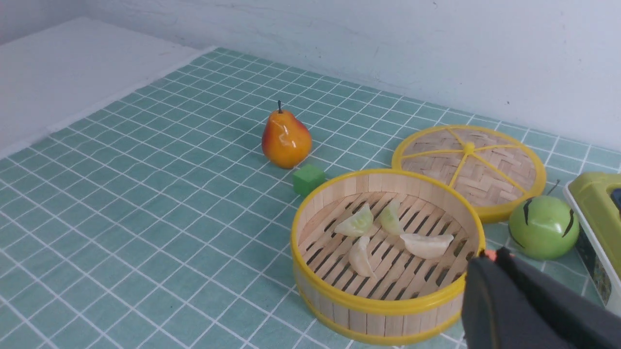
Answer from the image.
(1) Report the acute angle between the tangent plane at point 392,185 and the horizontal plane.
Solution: 77 deg
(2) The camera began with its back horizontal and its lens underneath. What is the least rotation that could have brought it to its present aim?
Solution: 52 deg
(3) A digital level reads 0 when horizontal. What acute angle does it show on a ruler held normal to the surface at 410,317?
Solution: 1 deg
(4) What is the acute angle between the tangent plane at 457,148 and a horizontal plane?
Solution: 8 deg
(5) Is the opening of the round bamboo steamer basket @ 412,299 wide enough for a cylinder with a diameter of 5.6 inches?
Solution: yes
